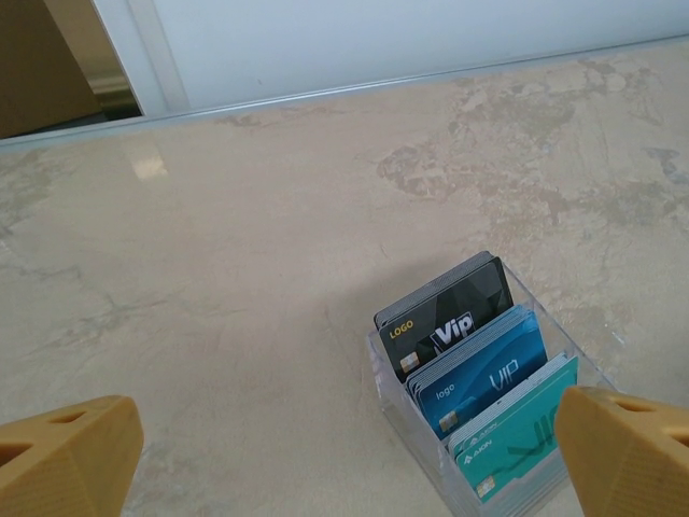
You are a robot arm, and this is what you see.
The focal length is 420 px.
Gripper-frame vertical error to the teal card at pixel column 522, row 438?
11.2 centimeters down.
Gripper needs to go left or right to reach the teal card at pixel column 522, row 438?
Right.
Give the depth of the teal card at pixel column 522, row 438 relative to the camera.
22.0 centimeters.
